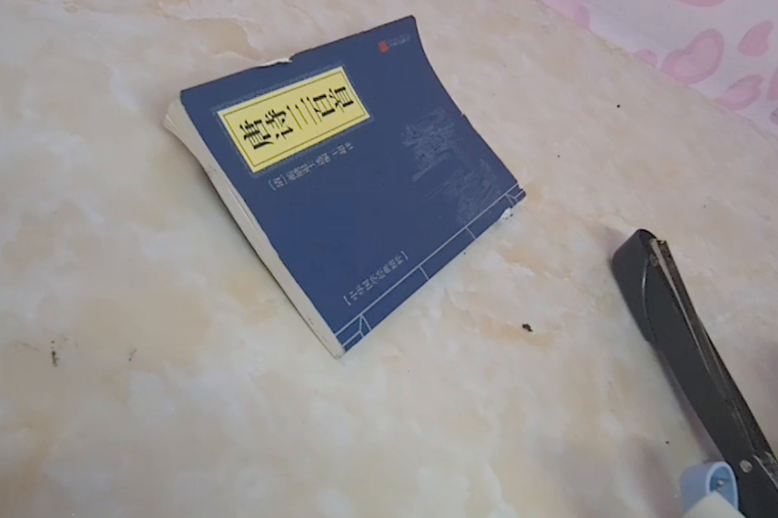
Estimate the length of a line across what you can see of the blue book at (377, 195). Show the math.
Actual size ≈ 12.7 cm
Opposite edges: (282, 61), (434, 274)
Size in the image = √((434 - 282)² + (274 - 61)²) = 262 px
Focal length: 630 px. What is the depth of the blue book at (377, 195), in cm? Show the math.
Depth = focal length · actual size / size in the image = 630 · 12.7 / 262 = 30.5 cm
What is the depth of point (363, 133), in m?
0.34
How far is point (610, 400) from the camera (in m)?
0.35
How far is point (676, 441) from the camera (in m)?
0.36
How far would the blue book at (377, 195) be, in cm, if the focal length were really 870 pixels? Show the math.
Depth = focal length · actual size / size in the image = 870 · 12.7 / 262 = 42.2 cm
